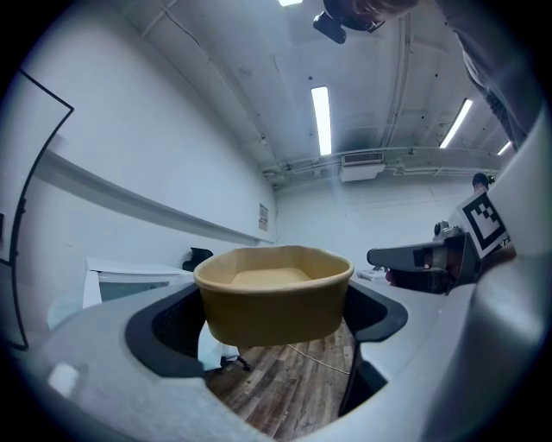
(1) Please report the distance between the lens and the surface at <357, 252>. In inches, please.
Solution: roughly 105.8 inches
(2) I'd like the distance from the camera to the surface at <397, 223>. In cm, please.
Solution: roughly 247.0 centimeters
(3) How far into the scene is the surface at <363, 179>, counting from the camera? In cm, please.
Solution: roughly 278.2 centimeters
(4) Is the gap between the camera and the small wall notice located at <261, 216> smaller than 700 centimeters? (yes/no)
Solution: yes
